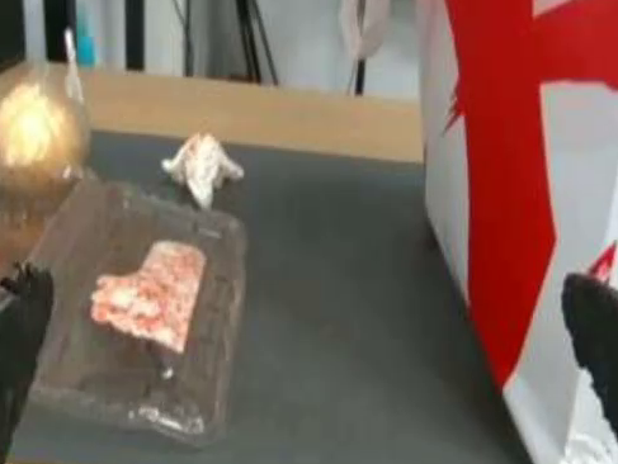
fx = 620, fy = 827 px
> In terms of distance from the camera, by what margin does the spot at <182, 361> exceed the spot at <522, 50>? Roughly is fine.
Around 5 cm
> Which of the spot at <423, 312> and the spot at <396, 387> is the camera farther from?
The spot at <423, 312>
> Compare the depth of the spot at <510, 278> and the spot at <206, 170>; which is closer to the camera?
The spot at <510, 278>
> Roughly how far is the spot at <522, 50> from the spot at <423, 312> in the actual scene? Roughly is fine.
Around 16 cm
